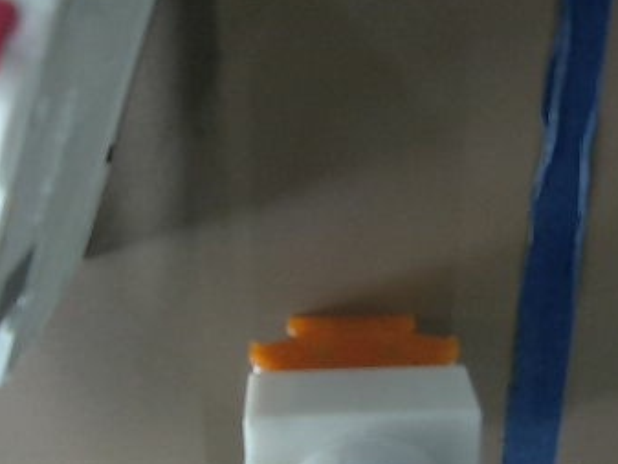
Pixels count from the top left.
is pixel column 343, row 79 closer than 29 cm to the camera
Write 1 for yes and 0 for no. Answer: 1
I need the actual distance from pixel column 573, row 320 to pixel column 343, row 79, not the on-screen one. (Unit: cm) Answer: 6.4 cm
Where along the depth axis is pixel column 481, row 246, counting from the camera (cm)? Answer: 15.5 cm
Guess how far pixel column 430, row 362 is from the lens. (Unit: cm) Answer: 14.5 cm
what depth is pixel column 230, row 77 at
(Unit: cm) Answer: 14.4 cm
